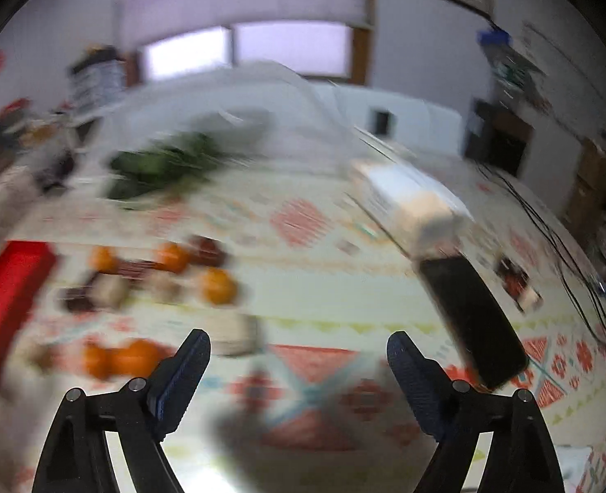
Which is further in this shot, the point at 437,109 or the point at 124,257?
the point at 437,109

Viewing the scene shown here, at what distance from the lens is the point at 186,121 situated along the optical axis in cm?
47.3

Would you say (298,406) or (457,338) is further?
(457,338)

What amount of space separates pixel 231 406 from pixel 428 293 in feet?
0.675

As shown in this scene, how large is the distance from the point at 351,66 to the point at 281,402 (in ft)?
4.806

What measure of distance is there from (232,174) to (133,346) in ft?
1.092

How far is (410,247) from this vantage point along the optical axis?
254mm

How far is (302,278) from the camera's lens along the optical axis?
23.9 cm

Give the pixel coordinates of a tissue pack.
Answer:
[412, 204]

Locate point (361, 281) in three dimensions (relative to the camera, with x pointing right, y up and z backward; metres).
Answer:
(0.057, -0.034, -0.240)

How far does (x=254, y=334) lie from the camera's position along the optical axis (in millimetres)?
192

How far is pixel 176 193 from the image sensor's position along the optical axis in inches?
13.51

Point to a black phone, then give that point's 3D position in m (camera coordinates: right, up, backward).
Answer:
(472, 317), at (0.159, -0.063, -0.190)

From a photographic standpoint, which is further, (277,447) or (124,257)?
(124,257)

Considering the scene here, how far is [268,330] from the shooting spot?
0.644ft

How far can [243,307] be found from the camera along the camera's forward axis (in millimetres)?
212

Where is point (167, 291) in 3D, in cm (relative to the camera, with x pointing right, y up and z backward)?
(-11.8, -3.8, -19.4)

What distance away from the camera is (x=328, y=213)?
326mm

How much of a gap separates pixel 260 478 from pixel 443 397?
0.429 ft

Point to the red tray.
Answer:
[3, 296]
